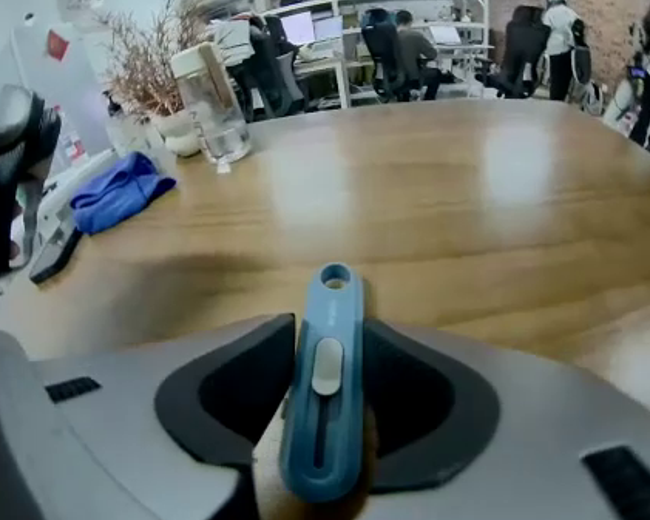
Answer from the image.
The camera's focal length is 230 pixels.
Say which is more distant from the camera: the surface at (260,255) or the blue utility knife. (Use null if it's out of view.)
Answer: surface at (260,255)
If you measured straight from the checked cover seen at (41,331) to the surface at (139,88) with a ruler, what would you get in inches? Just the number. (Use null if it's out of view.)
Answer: null
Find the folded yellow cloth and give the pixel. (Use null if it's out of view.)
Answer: null
